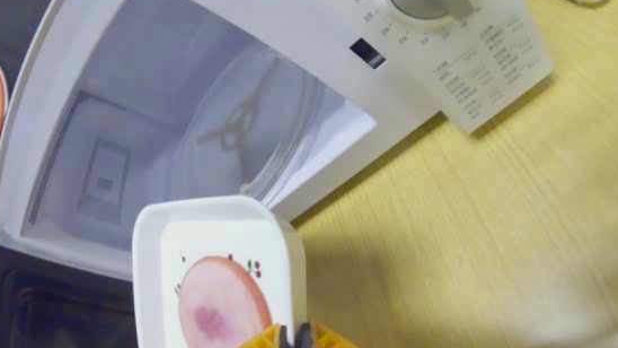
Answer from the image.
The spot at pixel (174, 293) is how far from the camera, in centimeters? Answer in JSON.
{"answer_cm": 21.4}
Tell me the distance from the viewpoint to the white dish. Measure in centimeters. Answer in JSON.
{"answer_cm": 17.9}
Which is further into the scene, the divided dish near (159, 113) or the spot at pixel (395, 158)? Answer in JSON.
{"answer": null}
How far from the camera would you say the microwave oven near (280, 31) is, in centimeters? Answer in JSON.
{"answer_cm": 16.3}
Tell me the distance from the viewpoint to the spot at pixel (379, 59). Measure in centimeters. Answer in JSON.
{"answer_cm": 19.2}
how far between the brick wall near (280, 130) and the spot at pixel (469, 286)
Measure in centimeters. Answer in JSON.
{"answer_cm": null}
